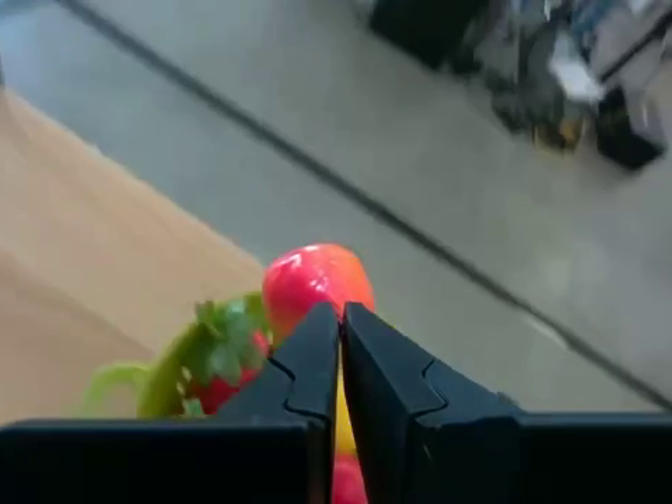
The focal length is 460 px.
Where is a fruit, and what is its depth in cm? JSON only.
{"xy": [317, 275], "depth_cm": 12.7}
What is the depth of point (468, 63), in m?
2.59
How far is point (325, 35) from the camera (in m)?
2.31
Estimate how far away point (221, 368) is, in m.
0.19
